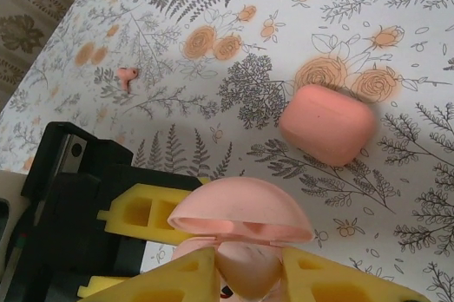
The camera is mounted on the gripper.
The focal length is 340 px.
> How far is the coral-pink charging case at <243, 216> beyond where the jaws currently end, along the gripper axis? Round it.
The coral-pink charging case at <243, 216>: 1 centimeter.
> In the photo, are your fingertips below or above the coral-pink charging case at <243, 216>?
In the photo, the fingertips are below the coral-pink charging case at <243, 216>.
